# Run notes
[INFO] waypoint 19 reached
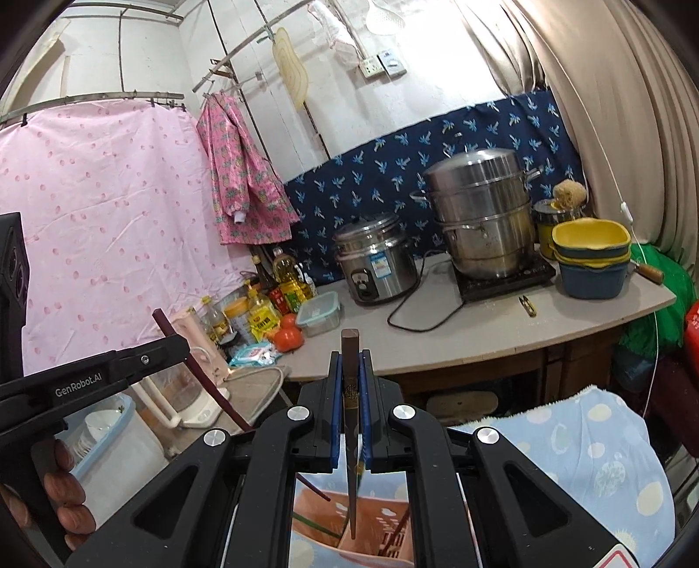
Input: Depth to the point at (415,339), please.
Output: 650mm
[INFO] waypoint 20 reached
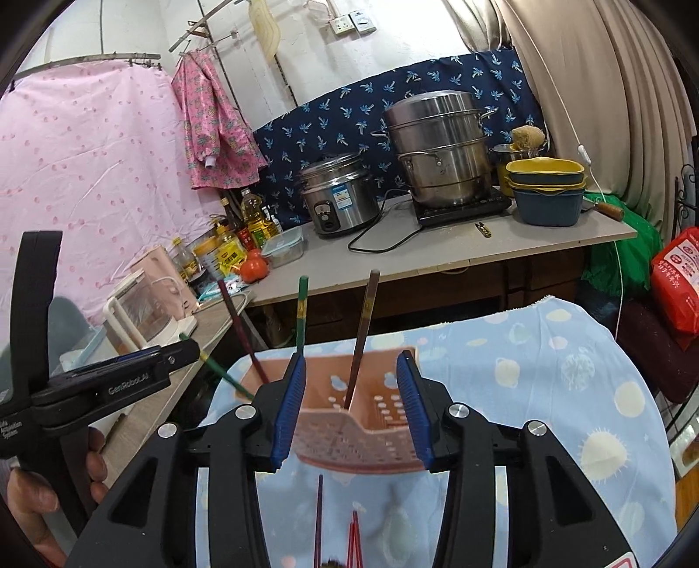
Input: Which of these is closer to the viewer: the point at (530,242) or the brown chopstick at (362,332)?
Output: The brown chopstick at (362,332)
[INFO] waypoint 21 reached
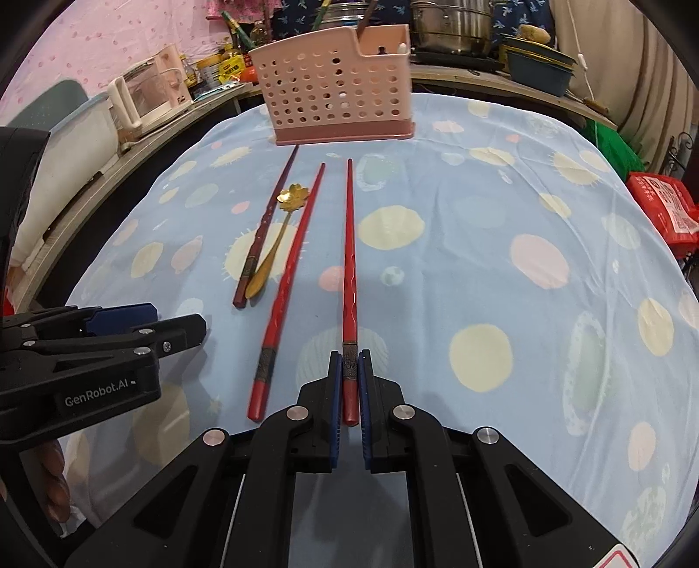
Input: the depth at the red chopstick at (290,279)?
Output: 170mm
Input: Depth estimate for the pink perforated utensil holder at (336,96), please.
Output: 249mm
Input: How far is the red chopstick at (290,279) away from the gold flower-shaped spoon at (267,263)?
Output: 24mm
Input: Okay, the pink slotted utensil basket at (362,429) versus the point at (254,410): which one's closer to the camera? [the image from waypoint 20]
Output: The point at (254,410)
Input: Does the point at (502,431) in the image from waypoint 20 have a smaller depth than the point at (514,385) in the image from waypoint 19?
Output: Yes
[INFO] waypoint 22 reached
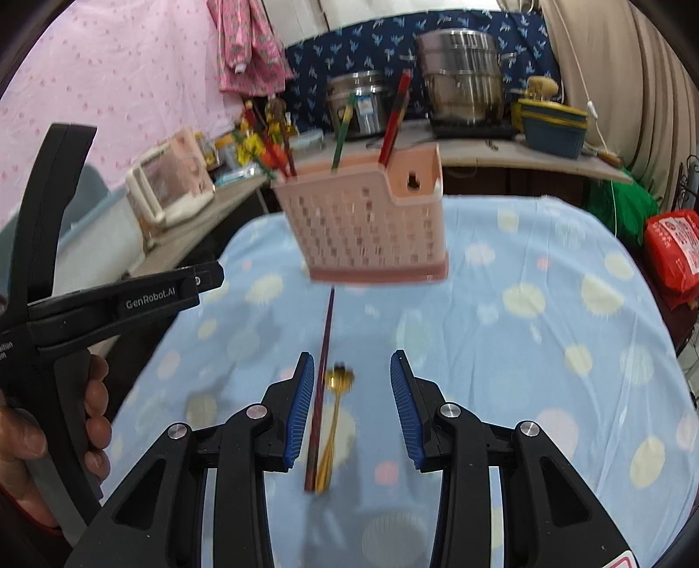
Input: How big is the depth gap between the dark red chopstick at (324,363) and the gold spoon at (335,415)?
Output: 44mm
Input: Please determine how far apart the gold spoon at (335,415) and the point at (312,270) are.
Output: 205mm
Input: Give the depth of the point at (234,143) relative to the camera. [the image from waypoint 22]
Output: 845mm
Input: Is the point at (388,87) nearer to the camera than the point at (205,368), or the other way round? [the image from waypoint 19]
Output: The point at (205,368)
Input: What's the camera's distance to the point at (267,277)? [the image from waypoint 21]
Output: 175mm
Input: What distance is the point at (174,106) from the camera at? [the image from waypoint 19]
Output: 860mm
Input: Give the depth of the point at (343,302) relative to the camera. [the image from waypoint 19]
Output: 1051mm
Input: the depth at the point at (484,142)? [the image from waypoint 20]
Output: 602mm
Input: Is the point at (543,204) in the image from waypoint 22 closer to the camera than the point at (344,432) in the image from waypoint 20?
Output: No
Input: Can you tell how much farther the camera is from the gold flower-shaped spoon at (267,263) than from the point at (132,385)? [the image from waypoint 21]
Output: 111mm
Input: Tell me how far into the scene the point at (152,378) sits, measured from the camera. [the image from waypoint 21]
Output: 77mm
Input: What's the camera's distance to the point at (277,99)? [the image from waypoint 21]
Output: 266mm
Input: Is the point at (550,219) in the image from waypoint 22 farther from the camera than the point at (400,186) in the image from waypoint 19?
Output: No
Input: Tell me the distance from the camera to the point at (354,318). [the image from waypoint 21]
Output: 142mm
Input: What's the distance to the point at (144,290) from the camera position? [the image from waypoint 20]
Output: 620mm
